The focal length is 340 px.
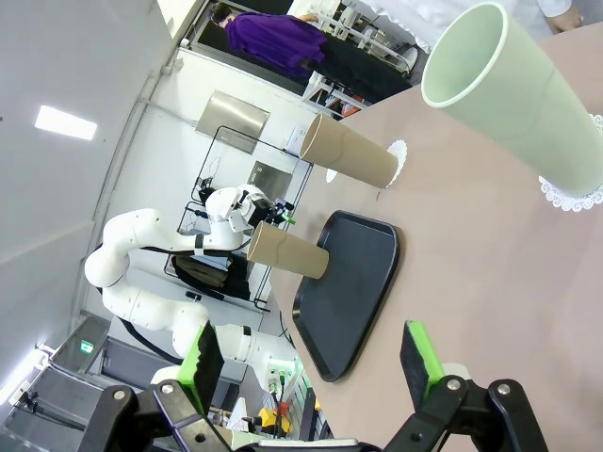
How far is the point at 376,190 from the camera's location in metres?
0.620

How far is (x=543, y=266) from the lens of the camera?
239mm

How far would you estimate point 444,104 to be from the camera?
0.600 ft

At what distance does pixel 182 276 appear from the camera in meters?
3.895

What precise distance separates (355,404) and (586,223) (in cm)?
35.6

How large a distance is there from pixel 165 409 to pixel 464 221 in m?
0.358

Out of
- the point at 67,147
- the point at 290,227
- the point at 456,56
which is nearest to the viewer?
the point at 456,56

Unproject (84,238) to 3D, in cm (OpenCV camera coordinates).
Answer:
(-258.7, 3.8, 341.2)

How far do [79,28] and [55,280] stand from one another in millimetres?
2485

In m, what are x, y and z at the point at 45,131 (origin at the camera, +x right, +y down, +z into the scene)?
(-1.999, -0.798, 1.997)

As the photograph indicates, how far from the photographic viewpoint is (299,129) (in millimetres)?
4271

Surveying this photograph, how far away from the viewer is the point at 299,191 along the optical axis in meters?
4.355

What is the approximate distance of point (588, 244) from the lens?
0.657 feet

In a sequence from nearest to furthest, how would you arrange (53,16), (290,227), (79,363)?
(290,227), (53,16), (79,363)

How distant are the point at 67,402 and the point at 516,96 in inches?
160.39

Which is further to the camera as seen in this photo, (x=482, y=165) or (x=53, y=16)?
(x=53, y=16)

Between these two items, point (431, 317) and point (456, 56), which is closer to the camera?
point (456, 56)

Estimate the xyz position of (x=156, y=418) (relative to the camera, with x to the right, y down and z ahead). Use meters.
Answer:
(-0.047, 0.058, 0.090)

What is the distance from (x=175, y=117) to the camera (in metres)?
3.925

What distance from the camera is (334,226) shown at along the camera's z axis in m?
0.745

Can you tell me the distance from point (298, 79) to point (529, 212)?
14.518ft

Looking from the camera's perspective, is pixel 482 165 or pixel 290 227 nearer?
pixel 482 165

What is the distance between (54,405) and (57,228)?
1887mm
